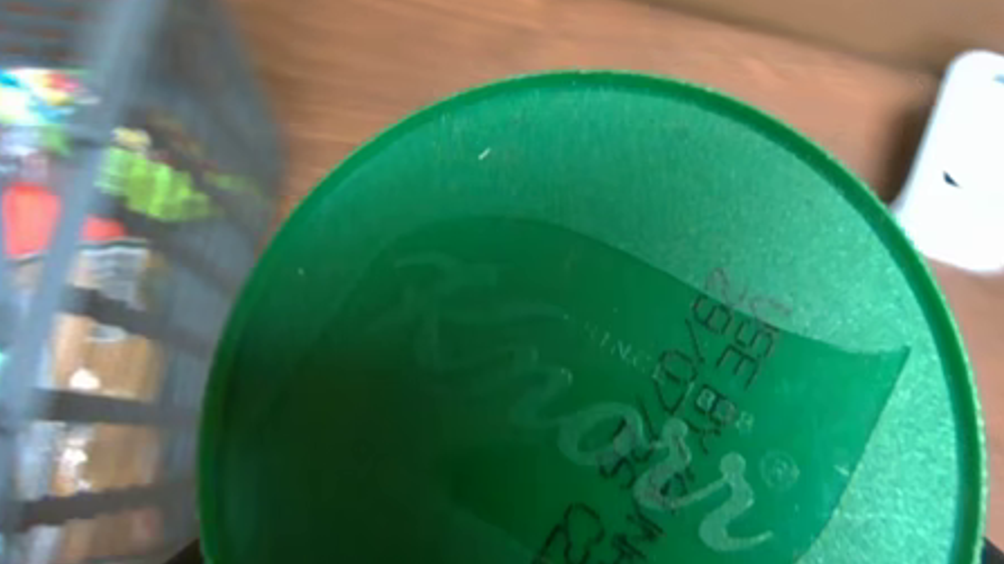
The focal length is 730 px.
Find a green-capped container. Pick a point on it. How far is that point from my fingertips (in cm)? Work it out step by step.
Where the fingertips would meet: pixel (572, 500), depth: about 9.5 cm
Green-capped container: pixel (594, 421), depth: about 6.1 cm
Forward = object depth - fingertip depth = 6.1 - 9.5 = -3.4 cm
Right of the fingertips: about 0.2 cm
Down from the fingertips: about -1.9 cm
Distance = sqrt(forward^2 + right^2 + down^2) = sqrt((-3.4)^2 + 0.2^2 + (-1.9)^2) = 3.9 cm
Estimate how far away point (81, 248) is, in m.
0.236
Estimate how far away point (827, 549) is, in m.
0.058
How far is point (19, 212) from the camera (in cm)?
44.1
